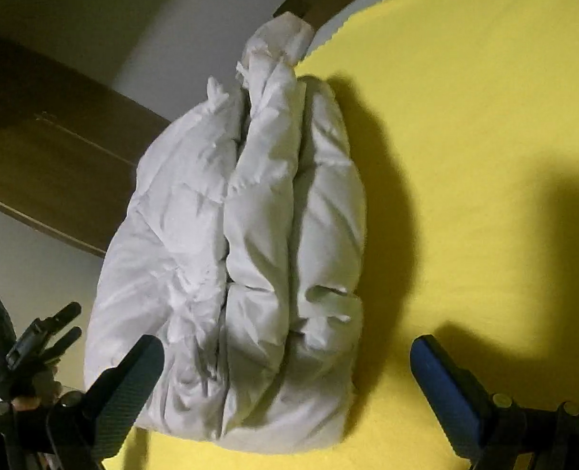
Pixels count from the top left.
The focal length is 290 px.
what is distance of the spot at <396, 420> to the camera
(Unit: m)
about 0.123 m

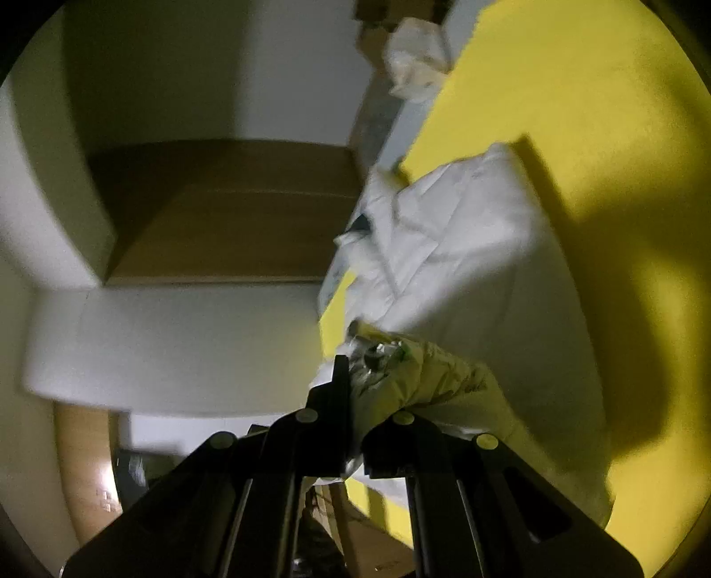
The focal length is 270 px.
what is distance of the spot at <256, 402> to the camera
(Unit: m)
about 0.820 m

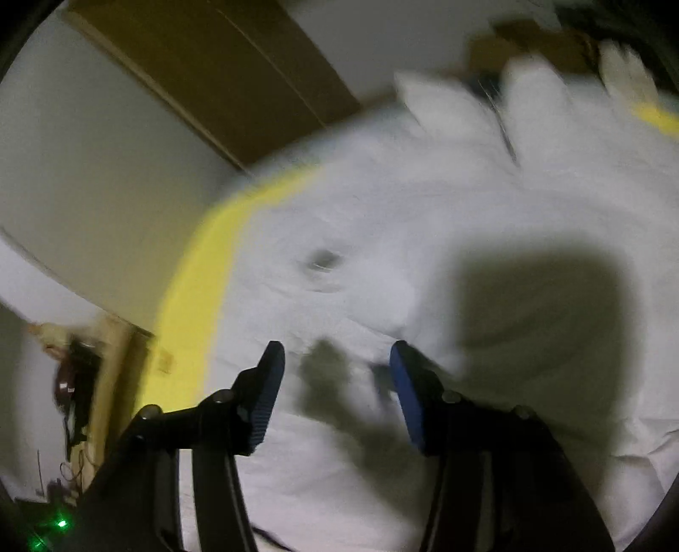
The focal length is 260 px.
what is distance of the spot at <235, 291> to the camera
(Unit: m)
about 0.241 m

